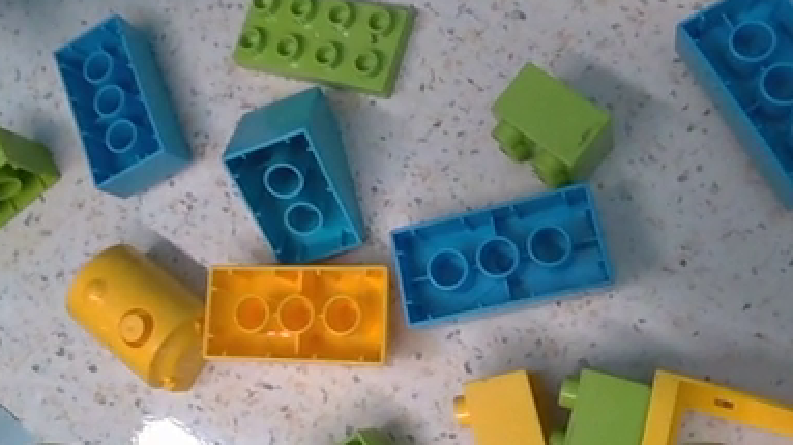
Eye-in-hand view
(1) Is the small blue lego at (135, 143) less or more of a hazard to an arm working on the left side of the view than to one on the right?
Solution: More.
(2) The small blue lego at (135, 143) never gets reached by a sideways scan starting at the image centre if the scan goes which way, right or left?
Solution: Right.
